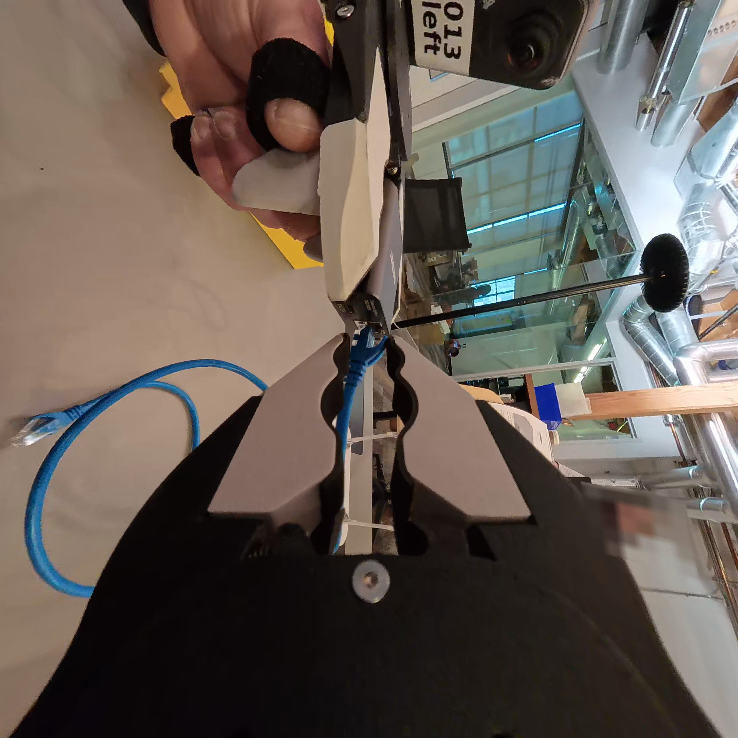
Point <68, 472> appears at a camera distance of two hundred thirty millimetres.
From where the picture was taken, point <670, 62> is about two thousand seven hundred eighteen millimetres away.
The photo places point <647, 334> at a depth of three thousand one hundred ninety-three millimetres.
Seen from the camera, point <39, 24> lies at a depth of two hundred forty-nine millimetres.
